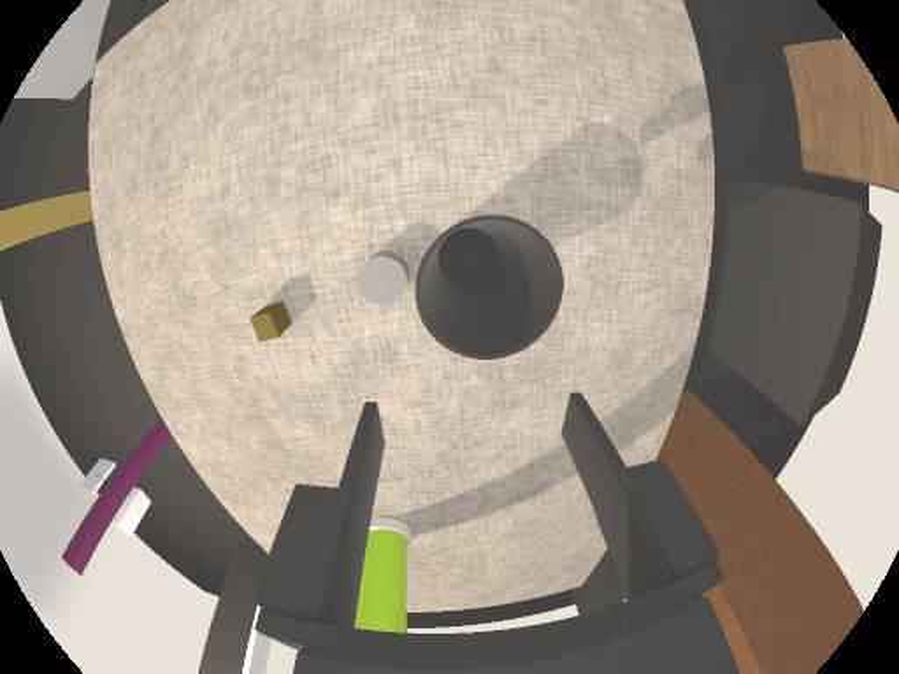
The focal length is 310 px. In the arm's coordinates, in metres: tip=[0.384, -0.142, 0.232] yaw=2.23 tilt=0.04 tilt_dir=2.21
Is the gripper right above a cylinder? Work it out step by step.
Cylinder: at (383, 278)
Spot straight below the gripper: (450, 301)
Error right in the picture ~ -0.053 m
Error up in the picture ~ 0.017 m
Picture right, in the arm's axes = (cos(yaw), sin(yaw)) = (cos(2.23), sin(2.23)) = (-0.612, 0.790)
Picture up, in the arm's axes = (-sin(yaw), cos(yaw)) = (-0.790, -0.612)
Move = error right * picture right + error up * picture up = -0.053 * (-0.612, 0.790) + 0.017 * (-0.790, -0.612) = (0.019, -0.052) m
New position = tip + move = (0.384, -0.142) + (0.019, -0.052) = (0.403, -0.194) m
Length of the move = sqrt(0.019**2 + (-0.052)**2) = 0.055 m
Lined up (within 0.02 m)? 0.055 >= 0.02, so no
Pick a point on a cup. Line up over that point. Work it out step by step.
Cup: at (489, 286)
Spot straight below the gripper: (450, 301)
Error right in the picture ~ 0.036 m
Error up in the picture ~ 0.001 m
Picture right, in the arm's axes = (cos(yaw), sin(yaw)) = (cos(2.23), sin(2.23)) = (-0.612, 0.790)
Picture up, in the arm's axes = (-sin(yaw), cos(yaw)) = (-0.790, -0.612)
Move = error right * picture right + error up * picture up = 0.036 * (-0.612, 0.790) + 0.001 * (-0.790, -0.612) = (-0.023, 0.028) m
New position = tip + move = (0.384, -0.142) + (-0.023, 0.028) = (0.361, -0.114) m
Length of the move = sqrt((-0.023)**2 + 0.028**2) = 0.036 m
Already lined up (within 0.02 m)? 0.036 >= 0.02, so no
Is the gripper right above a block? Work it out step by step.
Block: at (271, 322)
Spot straight below the gripper: (450, 301)
Error right in the picture ~ -0.162 m
Error up in the picture ~ -0.013 m
Picture right, in the arm's axes = (cos(yaw), sin(yaw)) = (cos(2.23), sin(2.23)) = (-0.612, 0.790)
Picture up, in the arm's axes = (-sin(yaw), cos(yaw)) = (-0.790, -0.612)
Move = error right * picture right + error up * picture up = -0.162 * (-0.612, 0.790) + (-0.013) * (-0.790, -0.612) = (0.109, -0.120) m
New position = tip + move = (0.384, -0.142) + (0.109, -0.120) = (0.493, -0.262) m
Length of the move = sqrt(0.109**2 + (-0.120)**2) = 0.162 m
Lined up (within 0.02 m)? 0.162 >= 0.02, so no
